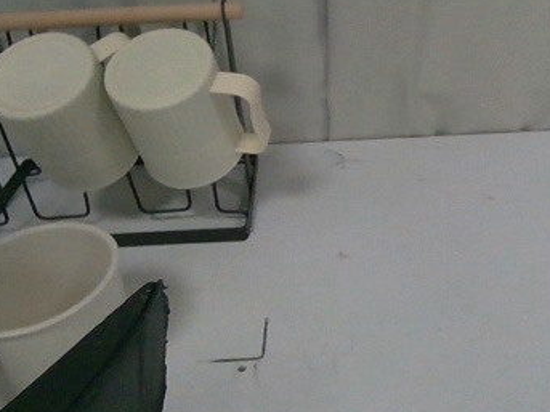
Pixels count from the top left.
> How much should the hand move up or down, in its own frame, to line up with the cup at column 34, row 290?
21.8 cm down
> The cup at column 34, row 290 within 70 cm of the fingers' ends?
yes
